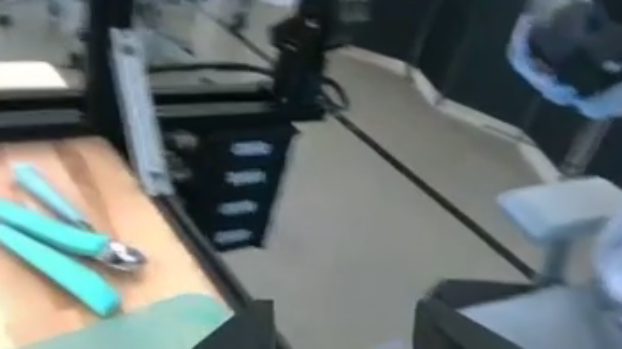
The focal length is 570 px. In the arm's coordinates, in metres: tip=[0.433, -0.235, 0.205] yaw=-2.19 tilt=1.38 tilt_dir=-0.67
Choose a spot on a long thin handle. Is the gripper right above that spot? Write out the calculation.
Long thin handle: at (34, 183)
Where the gripper would land: below the picture
Error right in the picture ≈ -0.182 m
Error up in the picture ≈ 0.323 m
Picture right, in the arm's axes = (cos(yaw), sin(yaw)) = (cos(-2.19), sin(-2.19)) = (-0.580, -0.814)
Picture up, in the arm's axes = (-sin(yaw), cos(yaw)) = (0.814, -0.580)
Move = error right · picture right + error up · picture up = -0.182 · (-0.580, -0.814) + 0.323 · (0.814, -0.580) = (0.368, -0.039) m
New position = tip + move = (0.433, -0.235) + (0.368, -0.039) = (0.801, -0.274) m
Length of the move = √(0.368² + (-0.039)²) = 0.370 m
Lined up (within 0.02 m)? 0.370 ≥ 0.02, so no
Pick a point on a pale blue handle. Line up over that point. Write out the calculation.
Pale blue handle: at (81, 281)
Where the gripper would land: below the picture
Error right in the picture ≈ -0.111 m
Error up in the picture ≈ 0.218 m
Picture right, in the arm's axes = (cos(yaw), sin(yaw)) = (cos(-2.19), sin(-2.19)) = (-0.580, -0.814)
Picture up, in the arm's axes = (-sin(yaw), cos(yaw)) = (0.814, -0.580)
Move = error right · picture right + error up · picture up = -0.111 · (-0.580, -0.814) + 0.218 · (0.814, -0.580) = (0.242, -0.036) m
New position = tip + move = (0.433, -0.235) + (0.242, -0.036) = (0.675, -0.271) m
Length of the move = √(0.242² + (-0.036)²) = 0.245 m
Already lined up (within 0.02 m)? 0.245 ≥ 0.02, so no
